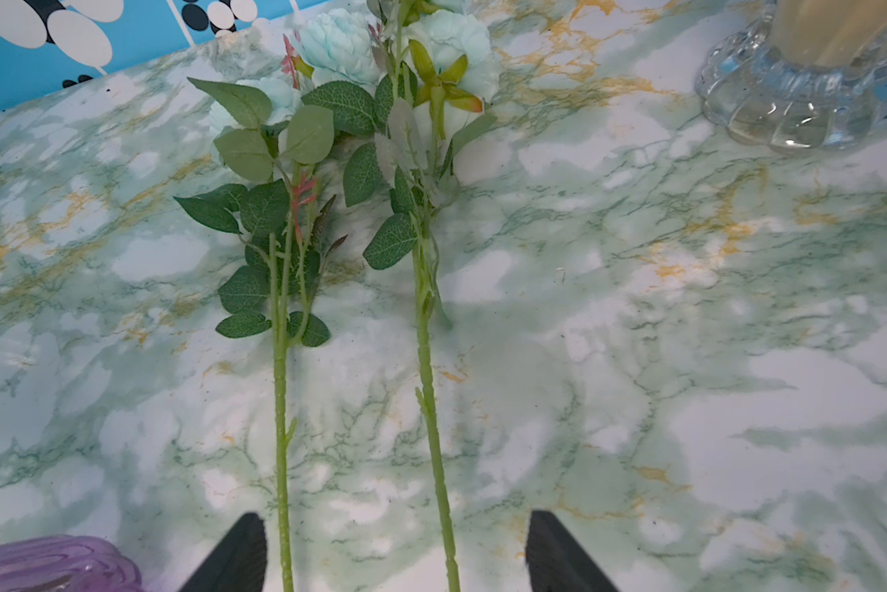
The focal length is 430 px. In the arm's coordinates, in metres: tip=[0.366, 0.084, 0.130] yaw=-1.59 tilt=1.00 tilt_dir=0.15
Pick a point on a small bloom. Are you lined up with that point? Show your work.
Small bloom: at (332, 45)
Going straight down, the gripper lands at: (449, 547)
Error right in the picture ~ -0.053 m
Error up in the picture ~ 0.265 m
Picture right, in the arm's axes = (cos(yaw), sin(yaw)) = (cos(-1.59), sin(-1.59)) = (-0.019, -1.000)
Picture up, in the arm's axes = (-sin(yaw), cos(yaw)) = (1.000, -0.019)
Move = error right * picture right + error up * picture up = -0.053 * (-0.019, -1.000) + 0.265 * (1.000, -0.019) = (0.266, 0.048) m
New position = tip + move = (0.366, 0.084) + (0.266, 0.048) = (0.632, 0.132) m
Length of the move = sqrt(0.266**2 + 0.048**2) = 0.270 m
Lined up (within 0.02 m)? 0.270 >= 0.02, so no
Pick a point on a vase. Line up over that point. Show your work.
Vase: at (804, 80)
Going straight down, the gripper lands at: (449, 547)
Error right in the picture ~ 0.201 m
Error up in the picture ~ 0.202 m
Picture right, in the arm's axes = (cos(yaw), sin(yaw)) = (cos(-1.59), sin(-1.59)) = (-0.019, -1.000)
Picture up, in the arm's axes = (-sin(yaw), cos(yaw)) = (1.000, -0.019)
Move = error right * picture right + error up * picture up = 0.201 * (-0.019, -1.000) + 0.202 * (1.000, -0.019) = (0.198, -0.205) m
New position = tip + move = (0.366, 0.084) + (0.198, -0.205) = (0.564, -0.121) m
Length of the move = sqrt(0.198**2 + (-0.205)**2) = 0.285 m
Lined up before moving (within 0.02 m)? 0.285 >= 0.02, so no
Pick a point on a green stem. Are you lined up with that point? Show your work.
Green stem: at (422, 268)
Going straight down, the gripper lands at: (449, 547)
Error right in the picture ~ -0.002 m
Error up in the picture ~ 0.114 m
Picture right, in the arm's axes = (cos(yaw), sin(yaw)) = (cos(-1.59), sin(-1.59)) = (-0.019, -1.000)
Picture up, in the arm's axes = (-sin(yaw), cos(yaw)) = (1.000, -0.019)
Move = error right * picture right + error up * picture up = -0.002 * (-0.019, -1.000) + 0.114 * (1.000, -0.019) = (0.114, 0.000) m
New position = tip + move = (0.366, 0.084) + (0.114, 0.000) = (0.480, 0.084) m
Length of the move = sqrt(0.114**2 + 0.000**2) = 0.114 m
Lined up (within 0.02 m)? 0.114 >= 0.02, so no
